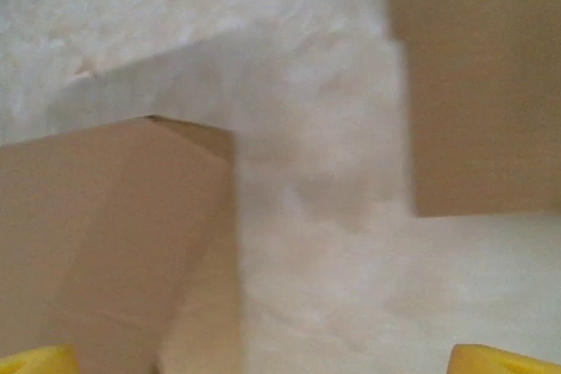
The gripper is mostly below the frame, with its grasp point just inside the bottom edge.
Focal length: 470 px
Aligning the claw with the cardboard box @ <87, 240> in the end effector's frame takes 0.066 meters to the left and 0.021 meters down.
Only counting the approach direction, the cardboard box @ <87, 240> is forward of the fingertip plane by 0.084 meters.
